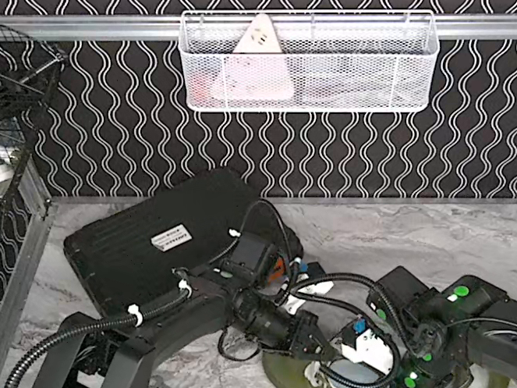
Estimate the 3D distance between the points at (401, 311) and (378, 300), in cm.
4.3
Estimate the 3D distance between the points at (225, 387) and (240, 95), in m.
0.475
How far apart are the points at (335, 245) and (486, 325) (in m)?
0.603
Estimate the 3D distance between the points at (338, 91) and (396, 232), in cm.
36.8
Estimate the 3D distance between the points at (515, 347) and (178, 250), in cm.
65.1
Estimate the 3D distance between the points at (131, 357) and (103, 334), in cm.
5.4
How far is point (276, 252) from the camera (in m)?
0.817
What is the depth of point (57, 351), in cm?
53.4
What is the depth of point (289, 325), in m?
0.823
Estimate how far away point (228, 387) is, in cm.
96.8
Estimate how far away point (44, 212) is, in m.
1.247
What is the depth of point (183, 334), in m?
0.627
